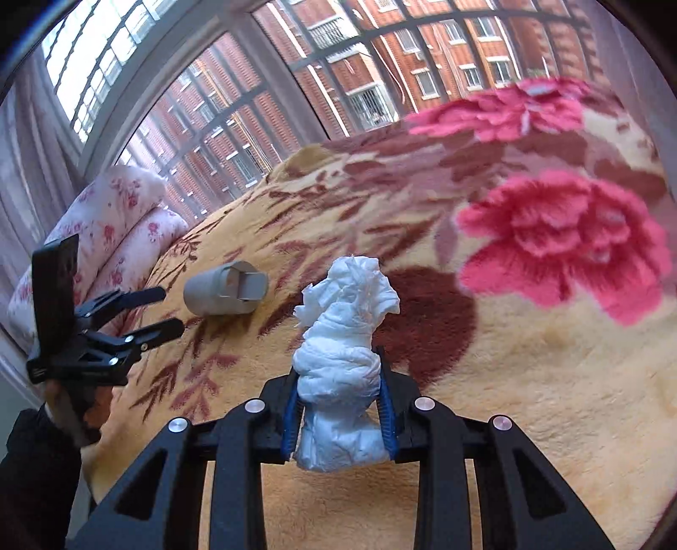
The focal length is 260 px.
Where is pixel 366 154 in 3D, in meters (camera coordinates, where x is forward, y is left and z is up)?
(0.377, -0.040, 0.224)

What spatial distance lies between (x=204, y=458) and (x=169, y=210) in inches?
31.35

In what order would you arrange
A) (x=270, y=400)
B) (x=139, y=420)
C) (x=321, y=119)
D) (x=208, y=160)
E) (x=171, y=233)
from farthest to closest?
1. (x=208, y=160)
2. (x=171, y=233)
3. (x=321, y=119)
4. (x=139, y=420)
5. (x=270, y=400)

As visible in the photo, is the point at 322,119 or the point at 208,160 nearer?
the point at 322,119

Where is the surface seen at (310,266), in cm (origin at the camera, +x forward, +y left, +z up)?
(23.8, 2.8, 2.5)

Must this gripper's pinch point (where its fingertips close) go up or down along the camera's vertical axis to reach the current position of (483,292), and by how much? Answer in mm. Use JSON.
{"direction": "up", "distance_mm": 37}

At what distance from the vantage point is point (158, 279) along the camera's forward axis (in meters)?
0.445

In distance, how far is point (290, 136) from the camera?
577mm

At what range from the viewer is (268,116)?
53.9 cm

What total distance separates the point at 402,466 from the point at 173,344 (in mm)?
283

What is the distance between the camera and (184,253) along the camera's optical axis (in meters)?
0.488

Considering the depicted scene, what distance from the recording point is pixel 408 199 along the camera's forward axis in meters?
0.246

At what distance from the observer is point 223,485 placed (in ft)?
0.143

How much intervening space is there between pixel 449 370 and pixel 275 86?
1.804 feet

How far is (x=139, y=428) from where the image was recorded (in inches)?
7.30

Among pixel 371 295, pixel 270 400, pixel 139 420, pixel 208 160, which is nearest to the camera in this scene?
pixel 270 400

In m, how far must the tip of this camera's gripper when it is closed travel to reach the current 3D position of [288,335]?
0.084

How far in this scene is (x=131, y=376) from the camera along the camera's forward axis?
0.897 ft

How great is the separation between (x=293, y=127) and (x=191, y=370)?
480 mm

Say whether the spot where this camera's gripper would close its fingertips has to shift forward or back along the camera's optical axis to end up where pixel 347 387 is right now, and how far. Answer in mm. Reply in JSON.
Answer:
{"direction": "back", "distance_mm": 41}

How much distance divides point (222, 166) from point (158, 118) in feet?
1.024

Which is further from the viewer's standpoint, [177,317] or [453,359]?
[177,317]

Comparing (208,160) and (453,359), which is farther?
(208,160)

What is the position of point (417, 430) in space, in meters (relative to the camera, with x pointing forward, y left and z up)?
(0.069, -0.023, -0.042)

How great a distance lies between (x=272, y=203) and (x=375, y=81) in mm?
379

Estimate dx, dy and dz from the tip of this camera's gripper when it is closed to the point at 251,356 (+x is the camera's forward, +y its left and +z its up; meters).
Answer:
(0.074, 0.075, -0.016)

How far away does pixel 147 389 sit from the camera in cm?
23.3
